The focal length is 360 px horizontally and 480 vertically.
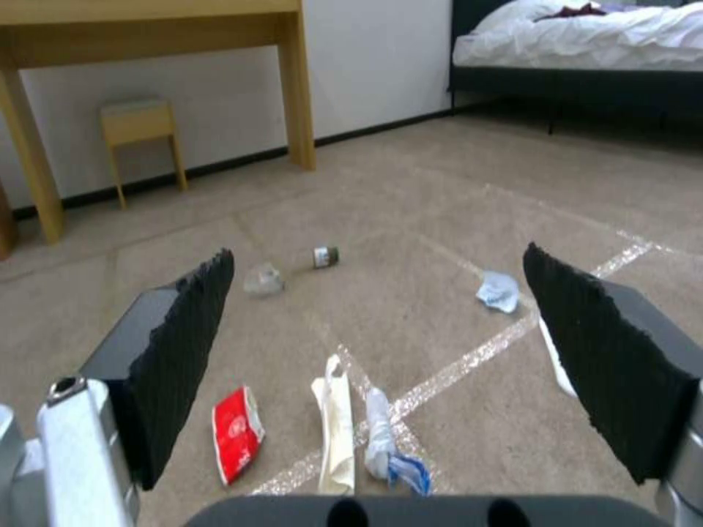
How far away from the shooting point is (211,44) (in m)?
2.064

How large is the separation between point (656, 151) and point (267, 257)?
215.6 centimetres

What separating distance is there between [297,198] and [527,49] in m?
1.868

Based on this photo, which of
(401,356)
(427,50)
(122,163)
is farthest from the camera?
(427,50)

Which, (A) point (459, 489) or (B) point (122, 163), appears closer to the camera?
(A) point (459, 489)

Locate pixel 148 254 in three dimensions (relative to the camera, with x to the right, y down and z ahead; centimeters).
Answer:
(-83.7, -2.8, 145.1)

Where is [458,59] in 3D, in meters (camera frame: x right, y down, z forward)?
(0.902, -1.305, 3.035)

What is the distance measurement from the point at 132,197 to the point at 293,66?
3.553 ft

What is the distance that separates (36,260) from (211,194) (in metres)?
0.790

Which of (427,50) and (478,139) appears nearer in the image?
(478,139)

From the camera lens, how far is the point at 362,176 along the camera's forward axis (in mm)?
2027

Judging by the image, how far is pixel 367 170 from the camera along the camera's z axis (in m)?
2.119

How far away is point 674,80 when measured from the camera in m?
1.861

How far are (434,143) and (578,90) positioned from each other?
3.041 feet

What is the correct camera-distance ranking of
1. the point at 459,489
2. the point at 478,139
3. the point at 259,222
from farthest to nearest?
1. the point at 478,139
2. the point at 259,222
3. the point at 459,489

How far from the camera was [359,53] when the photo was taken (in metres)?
2.632

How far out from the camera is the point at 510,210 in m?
1.516

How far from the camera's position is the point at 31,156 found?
154.8 centimetres

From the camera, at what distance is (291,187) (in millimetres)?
1978

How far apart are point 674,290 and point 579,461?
0.656 metres

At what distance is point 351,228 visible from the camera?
149.5 centimetres

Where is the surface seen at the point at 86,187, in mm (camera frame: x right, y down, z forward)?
(-1503, -323, 1992)

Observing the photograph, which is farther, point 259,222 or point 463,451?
point 259,222
